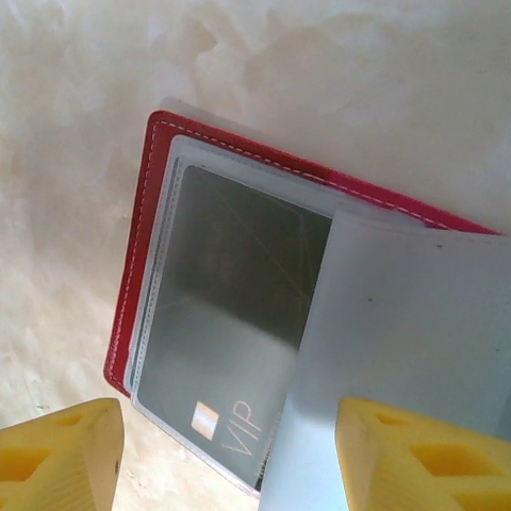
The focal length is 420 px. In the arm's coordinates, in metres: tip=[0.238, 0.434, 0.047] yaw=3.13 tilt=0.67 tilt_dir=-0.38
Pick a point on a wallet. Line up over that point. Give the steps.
Wallet: pixel (289, 286)
Going straight down, the gripper lands at: (290, 369)
Offset right in the picture ≈ -0.002 m
Offset up in the picture ≈ 0.023 m
Picture right, in the arm's axes = (cos(yaw), sin(yaw)) = (cos(3.13), sin(3.13)) = (-1.000, 0.012)
Picture up, in the arm's axes = (-sin(yaw), cos(yaw)) = (-0.012, -1.000)
Move = offset right · picture right + offset up · picture up = -0.002 · (-1.000, 0.012) + 0.023 · (-0.012, -1.000) = (0.002, -0.023) m
New position = tip + move = (0.238, 0.434) + (0.002, -0.023) = (0.240, 0.411) m
Distance to move = √(0.002² + (-0.023)²) = 0.023 m
Already lined up (within 0.02 m)? 0.023 ≥ 0.02, so no
